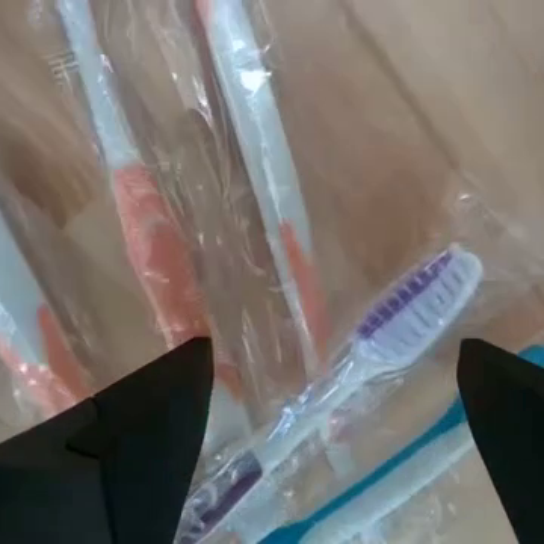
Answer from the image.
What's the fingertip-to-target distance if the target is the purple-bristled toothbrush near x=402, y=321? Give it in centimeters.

1.7

